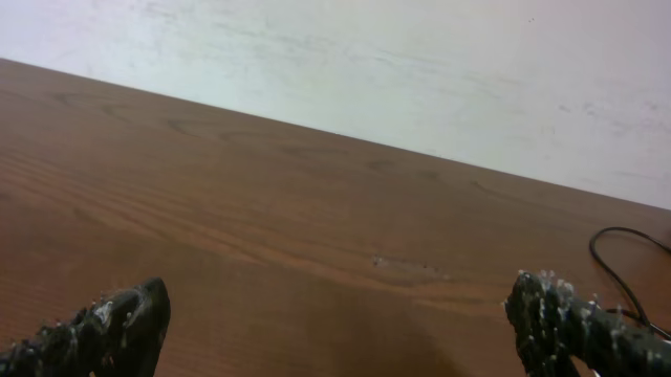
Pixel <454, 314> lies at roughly 31.3 cm from the camera.
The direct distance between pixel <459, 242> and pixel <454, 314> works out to 11.5 cm.
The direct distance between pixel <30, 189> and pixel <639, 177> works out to 87.8 cm.
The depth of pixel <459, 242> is 40.7 cm.
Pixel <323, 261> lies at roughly 34.3 cm from the camera.
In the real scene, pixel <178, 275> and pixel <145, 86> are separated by 46.9 cm, point to point.
